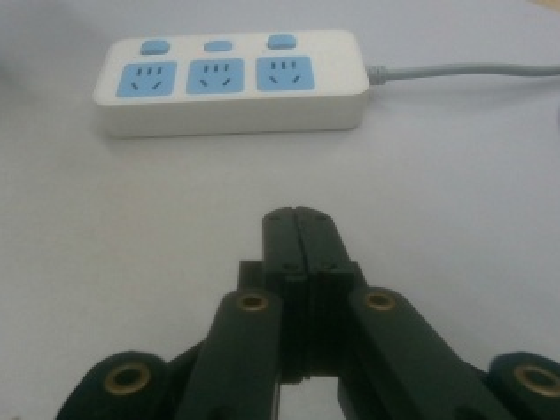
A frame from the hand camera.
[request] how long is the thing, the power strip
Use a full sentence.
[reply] The object referred to as the power strip is roughly 16.6 cm long.
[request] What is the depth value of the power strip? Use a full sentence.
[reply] The range from the camera to the power strip is 23.4 cm.
